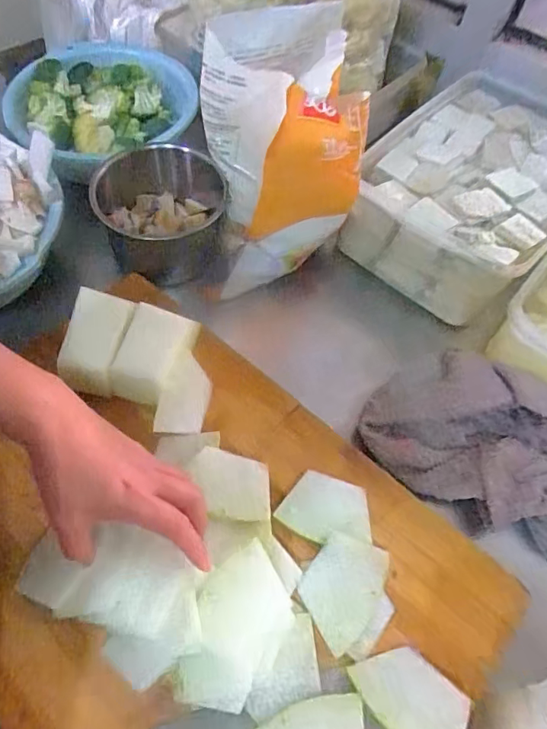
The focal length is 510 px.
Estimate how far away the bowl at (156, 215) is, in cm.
54.5
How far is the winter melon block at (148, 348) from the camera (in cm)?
42.9
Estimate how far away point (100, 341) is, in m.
0.42
